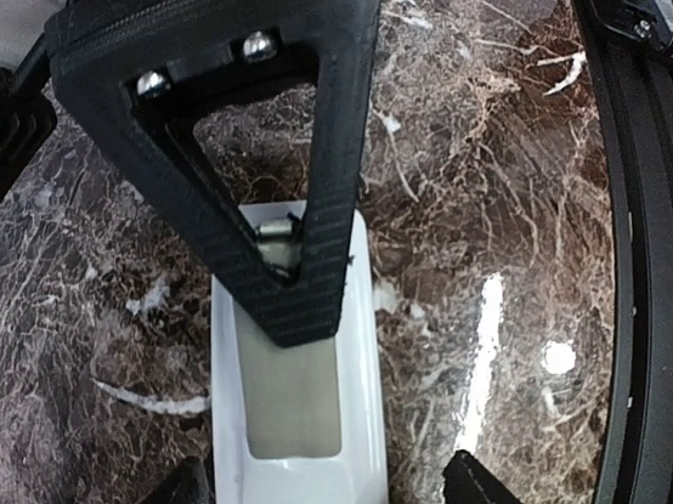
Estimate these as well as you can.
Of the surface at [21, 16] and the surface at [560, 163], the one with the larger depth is the surface at [560, 163].
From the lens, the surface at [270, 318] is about 9.0 centimetres away.
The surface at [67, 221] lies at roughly 15.0 centimetres from the camera.
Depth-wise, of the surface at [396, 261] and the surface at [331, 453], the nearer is the surface at [331, 453].
